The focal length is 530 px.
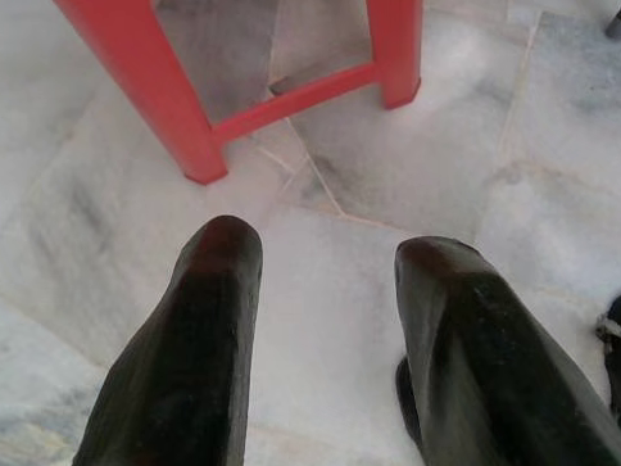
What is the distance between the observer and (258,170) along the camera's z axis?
2.353ft

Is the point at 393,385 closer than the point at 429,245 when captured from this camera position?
No

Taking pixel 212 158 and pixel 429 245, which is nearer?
pixel 429 245

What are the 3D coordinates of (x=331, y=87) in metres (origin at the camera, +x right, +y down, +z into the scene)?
(0.025, -0.170, 0.607)

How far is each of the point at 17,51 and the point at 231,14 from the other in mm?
350

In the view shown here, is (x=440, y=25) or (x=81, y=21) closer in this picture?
(x=81, y=21)

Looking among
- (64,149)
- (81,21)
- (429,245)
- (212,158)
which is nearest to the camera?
(429,245)

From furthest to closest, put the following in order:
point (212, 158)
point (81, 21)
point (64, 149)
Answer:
point (64, 149) → point (212, 158) → point (81, 21)

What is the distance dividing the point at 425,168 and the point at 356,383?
0.969 feet

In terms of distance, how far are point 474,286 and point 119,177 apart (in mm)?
727

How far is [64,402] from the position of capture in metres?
0.701

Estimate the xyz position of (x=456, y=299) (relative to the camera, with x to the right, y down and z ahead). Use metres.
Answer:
(0.020, 0.009, 0.072)

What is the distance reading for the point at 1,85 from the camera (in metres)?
0.779

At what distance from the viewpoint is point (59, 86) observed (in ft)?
2.506

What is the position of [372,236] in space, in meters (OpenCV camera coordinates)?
(0.082, 0.005, 0.693)

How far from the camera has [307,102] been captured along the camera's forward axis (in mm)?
608

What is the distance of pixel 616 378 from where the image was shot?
2.112 ft

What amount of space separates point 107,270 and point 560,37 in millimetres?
703

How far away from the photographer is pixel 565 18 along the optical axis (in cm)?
71.4

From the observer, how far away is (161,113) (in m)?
0.506

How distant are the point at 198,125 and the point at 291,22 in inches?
10.73

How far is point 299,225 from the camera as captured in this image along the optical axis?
0.703 m

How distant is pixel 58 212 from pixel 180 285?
74.6 cm
